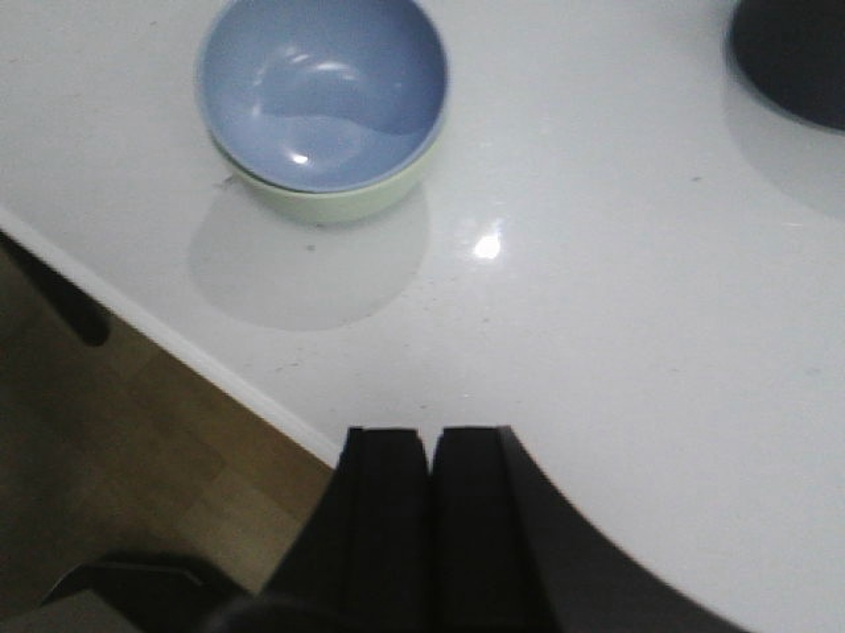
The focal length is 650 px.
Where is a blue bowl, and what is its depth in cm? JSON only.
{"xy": [321, 92], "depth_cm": 40.5}
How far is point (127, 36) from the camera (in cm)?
47.1
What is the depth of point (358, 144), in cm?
40.1
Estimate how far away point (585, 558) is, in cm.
7.8
